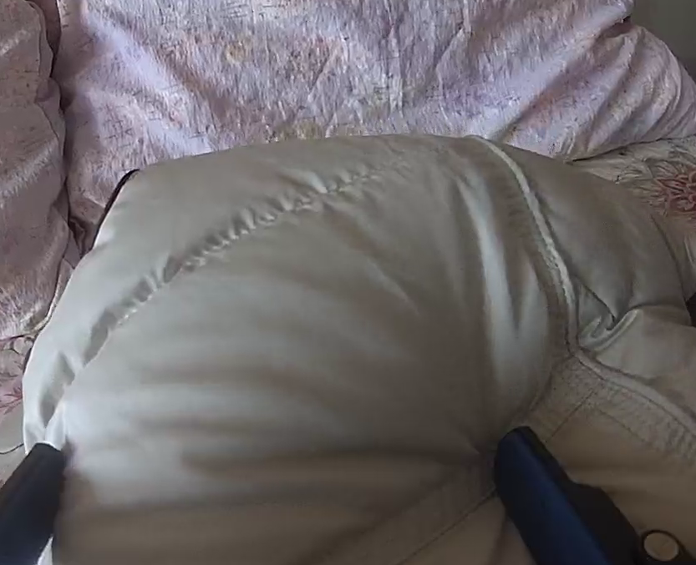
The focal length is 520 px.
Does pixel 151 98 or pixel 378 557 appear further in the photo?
pixel 151 98

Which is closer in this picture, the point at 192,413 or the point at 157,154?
the point at 192,413

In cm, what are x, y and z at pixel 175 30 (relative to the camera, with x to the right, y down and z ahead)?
(-10.4, -16.0, 28.1)

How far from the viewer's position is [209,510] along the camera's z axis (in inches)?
3.19

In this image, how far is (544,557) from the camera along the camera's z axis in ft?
0.27

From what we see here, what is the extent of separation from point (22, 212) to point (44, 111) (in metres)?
0.07

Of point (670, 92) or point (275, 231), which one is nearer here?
point (275, 231)

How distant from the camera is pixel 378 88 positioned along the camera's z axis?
0.32 meters

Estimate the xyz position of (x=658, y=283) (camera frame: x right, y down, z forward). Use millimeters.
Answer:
(92, -1, 132)

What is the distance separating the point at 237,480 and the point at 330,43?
0.931 ft

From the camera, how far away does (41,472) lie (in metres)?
0.08

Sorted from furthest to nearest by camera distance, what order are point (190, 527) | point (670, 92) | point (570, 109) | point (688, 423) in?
point (670, 92) > point (570, 109) > point (688, 423) > point (190, 527)

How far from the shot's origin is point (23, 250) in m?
0.27

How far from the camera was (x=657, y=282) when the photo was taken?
13.2 centimetres

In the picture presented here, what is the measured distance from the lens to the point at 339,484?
0.09m

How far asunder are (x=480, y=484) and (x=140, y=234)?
0.318ft

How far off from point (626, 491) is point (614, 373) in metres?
0.03

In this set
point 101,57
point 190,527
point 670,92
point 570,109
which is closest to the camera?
point 190,527

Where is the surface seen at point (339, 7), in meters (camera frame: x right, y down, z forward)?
(-0.001, -0.170, 0.286)

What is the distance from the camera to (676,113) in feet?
1.31

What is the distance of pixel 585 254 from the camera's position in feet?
0.41

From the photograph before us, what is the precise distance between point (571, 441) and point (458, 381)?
3.4 cm

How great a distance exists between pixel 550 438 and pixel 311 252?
71 millimetres
